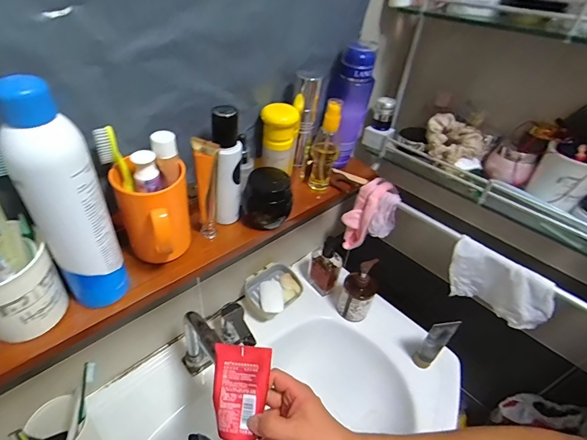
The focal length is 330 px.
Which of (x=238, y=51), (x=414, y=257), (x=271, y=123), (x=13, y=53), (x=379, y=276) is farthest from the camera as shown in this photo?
(x=379, y=276)

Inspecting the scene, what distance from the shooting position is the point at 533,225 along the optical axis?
566 mm

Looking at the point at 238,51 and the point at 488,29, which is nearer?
the point at 238,51

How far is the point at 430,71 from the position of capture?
73.2 cm

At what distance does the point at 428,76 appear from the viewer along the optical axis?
74.7 centimetres

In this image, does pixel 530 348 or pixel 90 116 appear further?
pixel 530 348

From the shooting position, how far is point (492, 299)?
0.665 meters

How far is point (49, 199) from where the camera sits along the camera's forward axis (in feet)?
0.813

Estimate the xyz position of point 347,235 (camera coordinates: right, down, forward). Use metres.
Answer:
(0.130, 0.040, 0.841)

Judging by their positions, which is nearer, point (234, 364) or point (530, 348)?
point (234, 364)

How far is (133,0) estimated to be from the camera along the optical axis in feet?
0.953

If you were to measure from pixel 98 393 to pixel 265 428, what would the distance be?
0.390 m

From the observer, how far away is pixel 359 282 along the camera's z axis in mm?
712

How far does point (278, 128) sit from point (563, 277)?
64.4 centimetres

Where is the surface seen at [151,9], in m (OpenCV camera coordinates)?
(-0.137, -0.203, 0.305)

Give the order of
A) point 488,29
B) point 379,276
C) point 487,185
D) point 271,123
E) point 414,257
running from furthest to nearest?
point 379,276 → point 414,257 → point 487,185 → point 488,29 → point 271,123

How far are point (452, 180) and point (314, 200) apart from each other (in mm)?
259

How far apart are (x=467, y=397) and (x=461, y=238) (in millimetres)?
627

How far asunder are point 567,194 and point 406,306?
0.618 metres

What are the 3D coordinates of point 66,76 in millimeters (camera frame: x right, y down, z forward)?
(-207, -131, 281)

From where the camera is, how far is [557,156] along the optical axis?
21.61 inches

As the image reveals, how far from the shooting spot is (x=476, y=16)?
20.83 inches

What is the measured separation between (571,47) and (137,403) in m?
0.873
